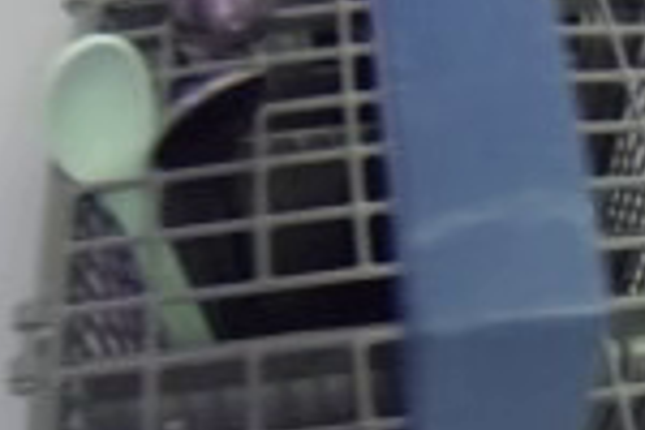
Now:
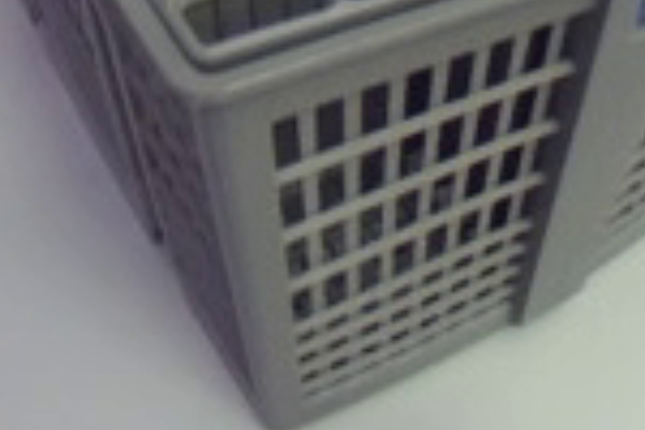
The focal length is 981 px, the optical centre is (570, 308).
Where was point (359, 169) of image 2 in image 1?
out of view
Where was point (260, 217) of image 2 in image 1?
out of view
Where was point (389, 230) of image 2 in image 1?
out of view
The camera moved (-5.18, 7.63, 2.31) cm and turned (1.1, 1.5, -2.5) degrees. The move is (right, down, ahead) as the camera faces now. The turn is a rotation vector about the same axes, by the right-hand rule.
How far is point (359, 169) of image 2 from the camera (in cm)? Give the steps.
Same point in image 1: out of view, so can't triangulate
Depth ≈ 14.7 cm
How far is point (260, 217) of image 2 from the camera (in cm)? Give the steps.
Same point in image 1: out of view, so can't triangulate
Depth ≈ 14.1 cm
